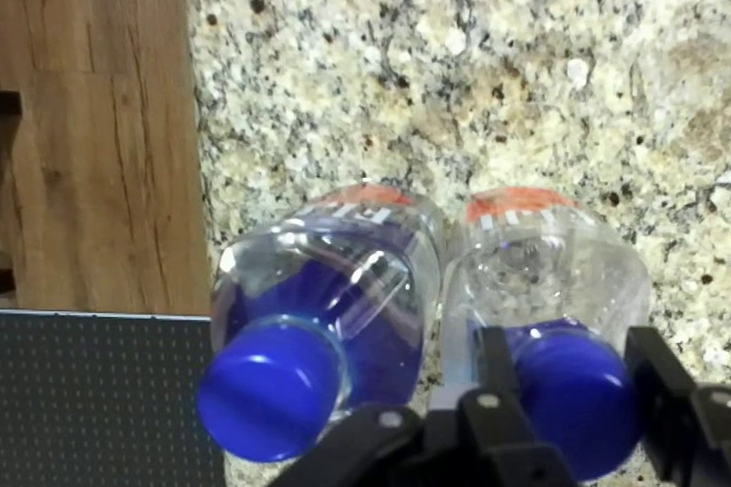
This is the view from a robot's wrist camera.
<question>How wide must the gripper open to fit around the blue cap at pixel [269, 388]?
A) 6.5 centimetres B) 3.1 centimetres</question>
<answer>B)</answer>
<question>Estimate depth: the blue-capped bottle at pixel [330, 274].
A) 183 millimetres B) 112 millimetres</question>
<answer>A)</answer>
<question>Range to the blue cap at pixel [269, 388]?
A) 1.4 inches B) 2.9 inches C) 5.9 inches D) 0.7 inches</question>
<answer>C)</answer>
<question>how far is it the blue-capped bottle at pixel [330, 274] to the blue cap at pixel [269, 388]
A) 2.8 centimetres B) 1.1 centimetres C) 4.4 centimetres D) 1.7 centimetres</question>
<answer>C)</answer>
